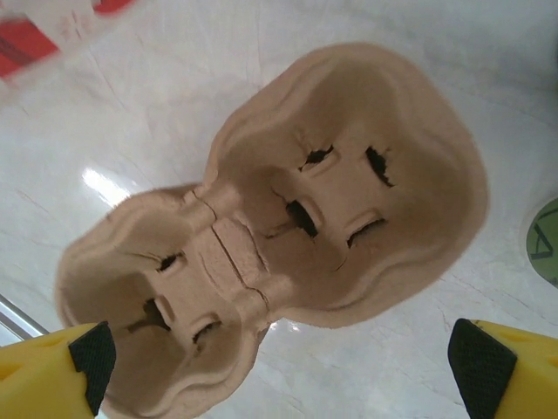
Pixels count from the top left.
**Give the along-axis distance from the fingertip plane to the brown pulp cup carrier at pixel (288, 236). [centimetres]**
8

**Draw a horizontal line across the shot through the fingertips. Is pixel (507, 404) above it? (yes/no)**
No.

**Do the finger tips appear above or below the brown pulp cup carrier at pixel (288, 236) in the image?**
Below.

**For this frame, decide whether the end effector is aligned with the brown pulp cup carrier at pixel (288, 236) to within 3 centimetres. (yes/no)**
Yes.

